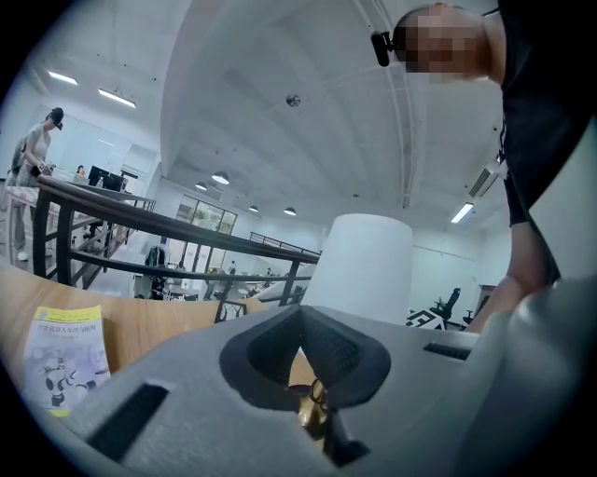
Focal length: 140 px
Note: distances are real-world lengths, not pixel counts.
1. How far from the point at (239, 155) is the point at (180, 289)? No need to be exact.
544 centimeters
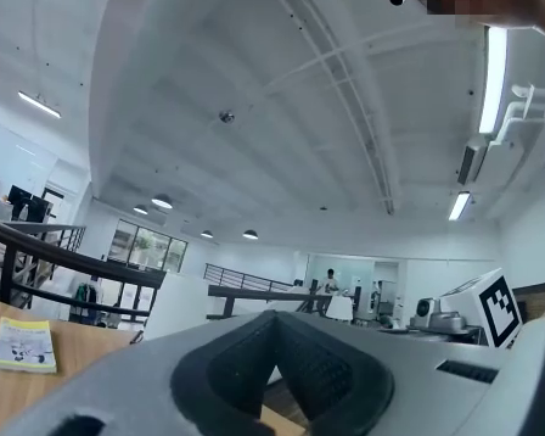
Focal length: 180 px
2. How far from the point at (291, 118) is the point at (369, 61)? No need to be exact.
156 centimeters
